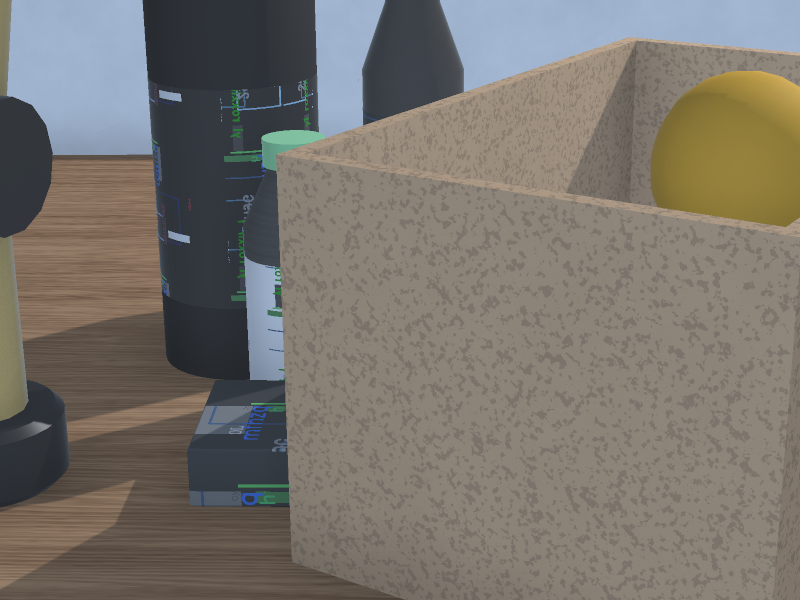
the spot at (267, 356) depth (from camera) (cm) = 72.8
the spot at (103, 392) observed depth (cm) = 78.3
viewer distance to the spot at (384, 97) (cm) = 86.6
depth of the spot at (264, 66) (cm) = 74.7
